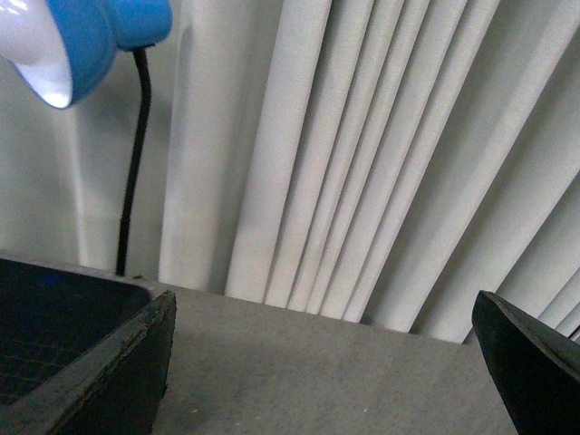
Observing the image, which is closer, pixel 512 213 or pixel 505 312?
pixel 505 312

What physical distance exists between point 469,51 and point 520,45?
0.059 m

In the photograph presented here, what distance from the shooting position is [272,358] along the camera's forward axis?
0.464 metres

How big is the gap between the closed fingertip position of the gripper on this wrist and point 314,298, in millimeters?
454

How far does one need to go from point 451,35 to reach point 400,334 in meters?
0.418

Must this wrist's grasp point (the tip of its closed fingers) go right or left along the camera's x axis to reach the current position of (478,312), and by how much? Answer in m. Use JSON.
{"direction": "right", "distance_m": 0.045}

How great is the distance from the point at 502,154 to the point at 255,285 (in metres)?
0.360

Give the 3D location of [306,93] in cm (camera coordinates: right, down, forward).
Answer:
(1.7, -13.5, 37.9)

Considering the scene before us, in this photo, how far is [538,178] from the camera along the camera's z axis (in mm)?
427

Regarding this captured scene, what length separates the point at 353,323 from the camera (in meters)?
0.560

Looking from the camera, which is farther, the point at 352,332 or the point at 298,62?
the point at 352,332

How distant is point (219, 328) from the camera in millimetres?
487

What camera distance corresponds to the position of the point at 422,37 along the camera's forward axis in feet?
1.161

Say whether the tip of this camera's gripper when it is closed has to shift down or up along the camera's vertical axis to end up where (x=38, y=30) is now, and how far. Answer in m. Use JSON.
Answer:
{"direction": "up", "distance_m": 0.153}

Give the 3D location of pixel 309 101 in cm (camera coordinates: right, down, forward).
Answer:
(2.1, -13.1, 39.3)

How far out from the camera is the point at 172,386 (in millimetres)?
398

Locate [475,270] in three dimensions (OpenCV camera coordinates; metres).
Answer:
(0.263, 0.070, 0.512)

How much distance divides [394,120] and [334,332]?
1.021 ft

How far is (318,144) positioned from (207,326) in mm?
281

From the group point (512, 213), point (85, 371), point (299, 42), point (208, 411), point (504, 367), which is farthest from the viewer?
point (512, 213)

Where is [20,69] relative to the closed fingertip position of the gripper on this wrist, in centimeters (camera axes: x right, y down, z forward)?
(-22.2, -14.3, 18.3)

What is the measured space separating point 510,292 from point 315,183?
0.349 meters

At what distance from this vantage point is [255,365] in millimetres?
448

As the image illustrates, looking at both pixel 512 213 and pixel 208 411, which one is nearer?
pixel 208 411

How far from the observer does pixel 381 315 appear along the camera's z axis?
58.0 centimetres

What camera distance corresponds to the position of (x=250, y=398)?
40.8cm

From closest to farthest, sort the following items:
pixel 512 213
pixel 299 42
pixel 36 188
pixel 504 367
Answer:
1. pixel 504 367
2. pixel 299 42
3. pixel 512 213
4. pixel 36 188
